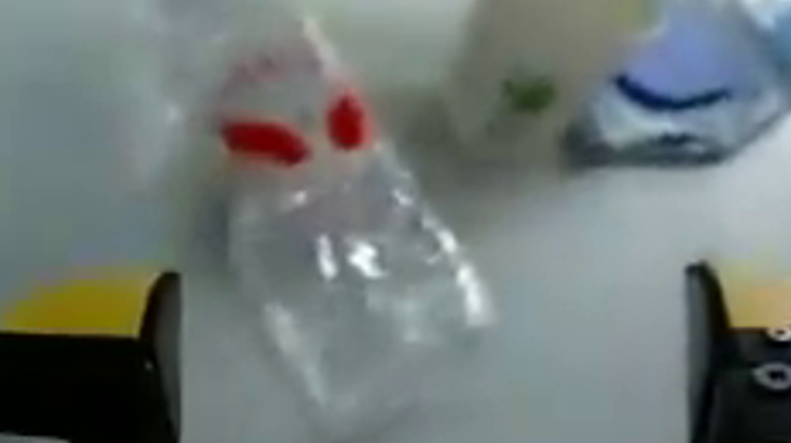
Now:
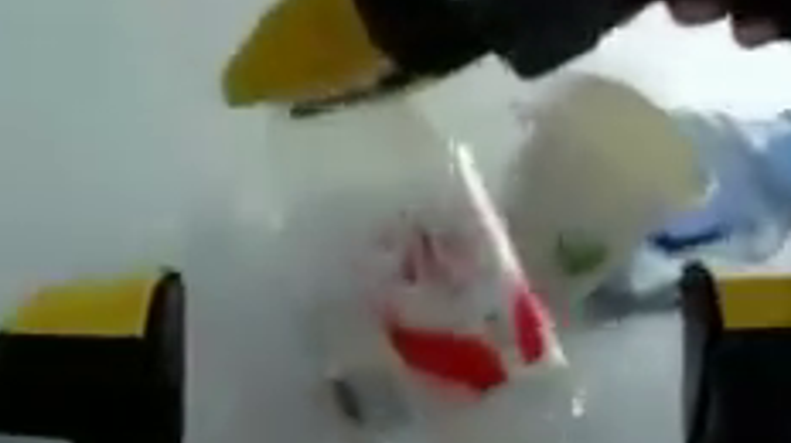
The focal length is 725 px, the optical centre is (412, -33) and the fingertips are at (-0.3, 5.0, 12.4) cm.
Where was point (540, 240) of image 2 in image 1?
[489, 86]
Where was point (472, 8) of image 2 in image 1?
out of view
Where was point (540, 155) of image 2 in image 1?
[491, 6]
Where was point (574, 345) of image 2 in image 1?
[544, 197]
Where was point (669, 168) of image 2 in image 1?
[623, 5]
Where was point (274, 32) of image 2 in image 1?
out of view
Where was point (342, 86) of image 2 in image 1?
out of view
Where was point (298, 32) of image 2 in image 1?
out of view
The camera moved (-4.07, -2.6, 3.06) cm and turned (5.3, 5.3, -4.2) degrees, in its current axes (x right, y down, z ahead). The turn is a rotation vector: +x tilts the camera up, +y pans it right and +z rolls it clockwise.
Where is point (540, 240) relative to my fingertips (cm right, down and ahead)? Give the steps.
In image 1: (489, 86)
Lens distortion: large, but it has little effect on this depth
With the camera's turn undone = (489, 86) rotated by (-5.3, -5.3, 4.2) degrees = (411, 158)
Disparity in x = 411 − 540 = -129 px
Pixels from centre = 411 − 412 = -1 px
Depth = (focal length × move right − pixels from centre × move ahead) ÷ disparity = (725 × (-4.07) − (-1) × 3.06) ÷ (-129) = (-2950.75 − (-3.06)) ÷ (-129) = -2947.69 ÷ (-129) = 22.9 cm
Right of the camera ≈ 4.3 cm
Down from the camera ≈ 9.2 cm
Offset = (right, down, depth) − fingertips = (4.3, 9.2, 22.9) − (-0.3, 5.0, 12.4) = (4.6, 4.2, 10.5) cm
Would the fingertips close on that exact spot? no
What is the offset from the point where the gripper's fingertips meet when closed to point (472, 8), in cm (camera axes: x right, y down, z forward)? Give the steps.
In image 1: out of view, so can't triangulate
Depth ≈ 15.3 cm
Right of the camera = (x − centre x) × depth ÷ focal length = (472 − 412) × 15.3 ÷ 725 = 1.3 cm
Down from the camera = (y − centre y) × depth ÷ focal length = (8 − (-33)) × 15.3 ÷ 725 = 0.9 cm
Offset = (right, down, depth) − fingertips = (1.3, 0.9, 15.3) − (-0.3, 5.0, 12.4) = (1.6, -4.1, 2.9) cm
Would the fingertips close on that exact spot? no
